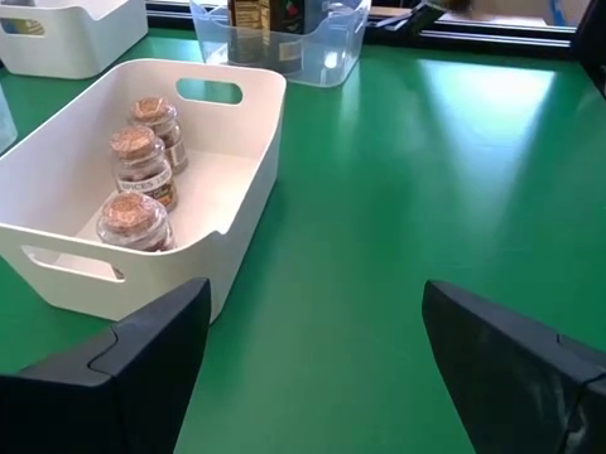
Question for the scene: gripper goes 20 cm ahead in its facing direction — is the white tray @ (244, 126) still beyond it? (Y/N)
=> Y
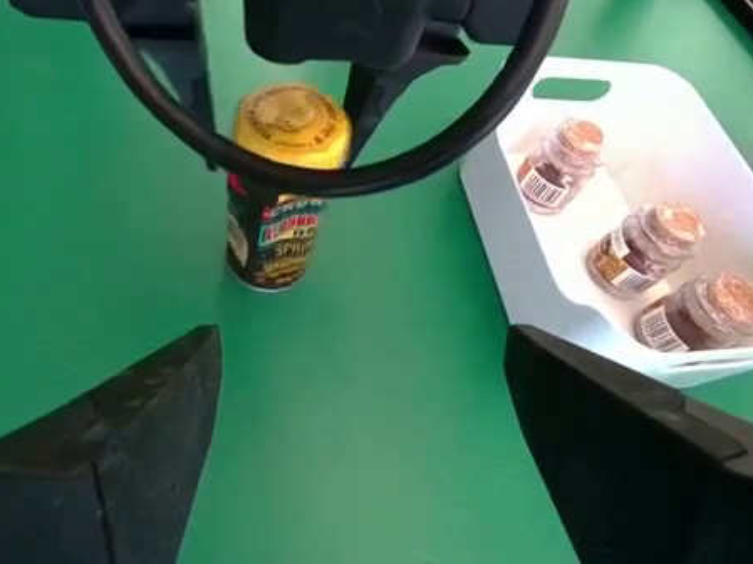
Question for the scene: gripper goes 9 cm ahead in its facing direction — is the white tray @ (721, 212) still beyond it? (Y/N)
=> Y
